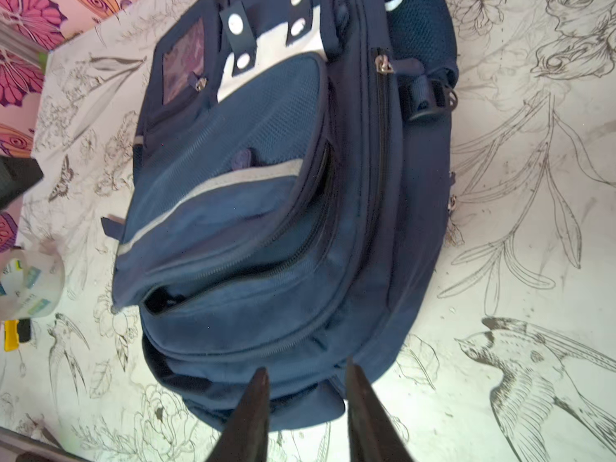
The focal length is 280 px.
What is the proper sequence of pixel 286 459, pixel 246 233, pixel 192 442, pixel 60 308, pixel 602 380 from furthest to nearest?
pixel 60 308 > pixel 192 442 > pixel 286 459 > pixel 602 380 > pixel 246 233

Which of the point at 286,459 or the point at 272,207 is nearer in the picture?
the point at 272,207

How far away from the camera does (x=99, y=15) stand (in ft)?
1.86

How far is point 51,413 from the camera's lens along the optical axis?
427 mm

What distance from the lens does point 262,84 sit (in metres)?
0.21

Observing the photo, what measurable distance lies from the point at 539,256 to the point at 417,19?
0.20m

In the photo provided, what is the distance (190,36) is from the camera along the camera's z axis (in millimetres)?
333

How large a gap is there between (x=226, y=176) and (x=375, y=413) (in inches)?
6.56

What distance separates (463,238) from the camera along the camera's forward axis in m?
0.24

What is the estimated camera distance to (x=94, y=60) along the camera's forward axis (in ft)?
1.75

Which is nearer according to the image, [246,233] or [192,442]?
[246,233]

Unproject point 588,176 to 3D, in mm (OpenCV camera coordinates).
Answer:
(216, -39, 216)

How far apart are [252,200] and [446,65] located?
174 mm

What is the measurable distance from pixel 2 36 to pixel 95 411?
75.1 centimetres

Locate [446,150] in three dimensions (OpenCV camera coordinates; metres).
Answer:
(0.100, -0.055, 0.202)

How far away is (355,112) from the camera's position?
18.5 cm

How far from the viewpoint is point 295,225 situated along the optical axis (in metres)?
0.17

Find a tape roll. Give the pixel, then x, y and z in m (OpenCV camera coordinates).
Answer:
(29, 287), at (-0.428, 0.081, 0.427)
